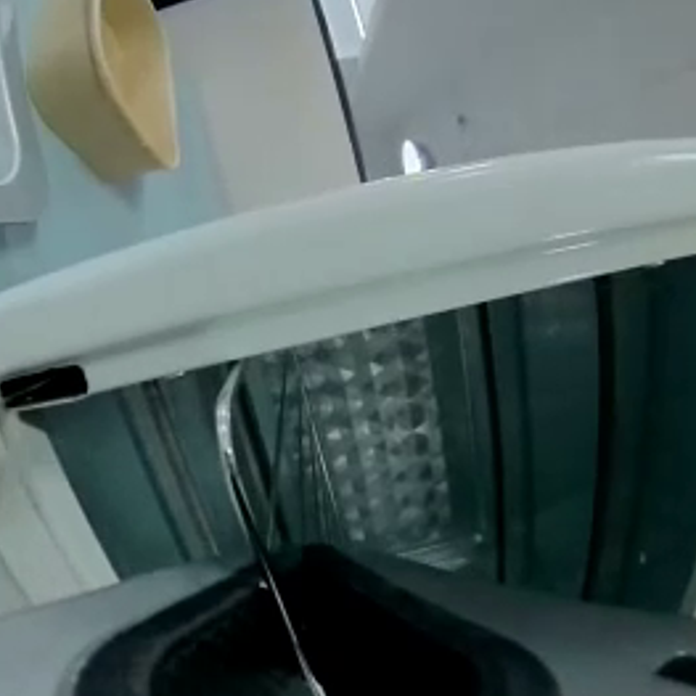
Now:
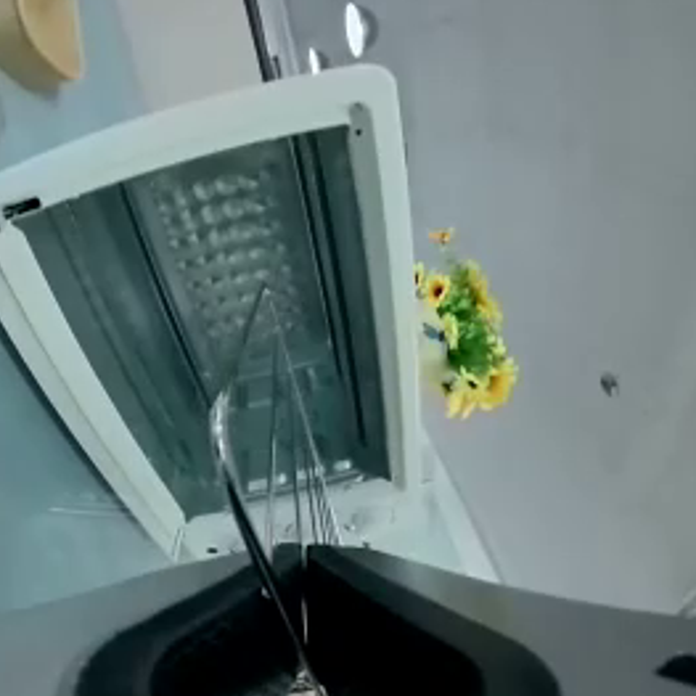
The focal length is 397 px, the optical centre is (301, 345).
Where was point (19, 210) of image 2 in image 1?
[37, 392]
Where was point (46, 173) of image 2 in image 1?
[99, 312]
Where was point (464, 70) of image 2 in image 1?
hidden
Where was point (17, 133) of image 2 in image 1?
[61, 226]
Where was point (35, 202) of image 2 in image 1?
[71, 376]
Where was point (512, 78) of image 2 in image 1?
hidden
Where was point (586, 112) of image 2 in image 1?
hidden
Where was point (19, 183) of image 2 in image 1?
[33, 330]
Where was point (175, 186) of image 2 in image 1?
hidden
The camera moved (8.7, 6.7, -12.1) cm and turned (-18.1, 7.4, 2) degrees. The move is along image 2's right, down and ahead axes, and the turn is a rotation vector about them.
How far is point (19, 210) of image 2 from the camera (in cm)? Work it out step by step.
Match in image 1: (37, 392)
Lens distortion: too large to triangulate
Depth by eye: about 20.2 cm
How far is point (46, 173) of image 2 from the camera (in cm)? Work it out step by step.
Match in image 1: (99, 312)
Lens distortion: too large to triangulate
Depth by eye: about 19.0 cm
